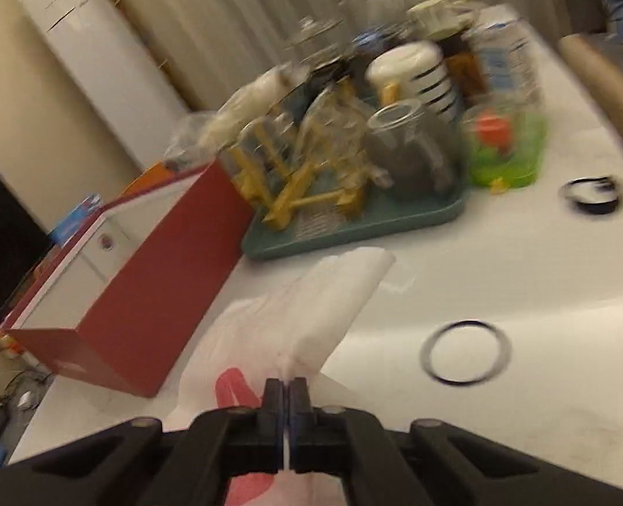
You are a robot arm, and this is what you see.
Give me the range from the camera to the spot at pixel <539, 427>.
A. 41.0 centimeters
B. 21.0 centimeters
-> B
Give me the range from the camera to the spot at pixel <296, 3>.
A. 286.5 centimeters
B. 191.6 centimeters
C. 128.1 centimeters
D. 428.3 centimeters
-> B
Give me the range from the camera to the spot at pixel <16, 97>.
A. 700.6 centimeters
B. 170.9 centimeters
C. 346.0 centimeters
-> B
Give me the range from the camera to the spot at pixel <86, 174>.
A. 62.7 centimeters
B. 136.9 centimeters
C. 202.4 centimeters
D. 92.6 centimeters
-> C
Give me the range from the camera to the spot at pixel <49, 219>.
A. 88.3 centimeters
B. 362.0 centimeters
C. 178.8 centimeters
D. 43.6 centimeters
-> C
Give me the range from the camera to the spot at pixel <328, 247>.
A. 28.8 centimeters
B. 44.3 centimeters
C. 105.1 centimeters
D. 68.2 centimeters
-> B
